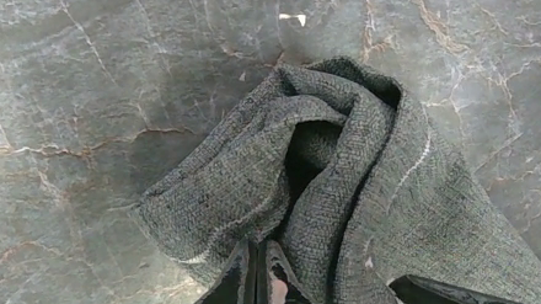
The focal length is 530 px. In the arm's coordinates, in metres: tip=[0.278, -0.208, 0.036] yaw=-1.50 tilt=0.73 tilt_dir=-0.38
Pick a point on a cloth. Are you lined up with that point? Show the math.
Cloth: pixel (326, 171)
Spot straight below the gripper: (228, 228)
Error right in the image ~ 0.016 m
Error up in the image ~ 0.024 m
Image right, in the arm's axes = (cos(yaw), sin(yaw)) = (cos(-1.50), sin(-1.50)) = (0.071, -0.997)
Image up, in the arm's axes = (-sin(yaw), cos(yaw)) = (0.997, 0.071)
Move = error right * image right + error up * image up = 0.016 * (0.071, -0.997) + 0.024 * (0.997, 0.071) = (0.025, -0.014) m
Target = tip + move = (0.278, -0.208) + (0.025, -0.014) = (0.303, -0.222) m
Distance to move = sqrt(0.025**2 + (-0.014)**2) = 0.029 m
Lined up (within 0.02 m)? 0.029 >= 0.02, so no
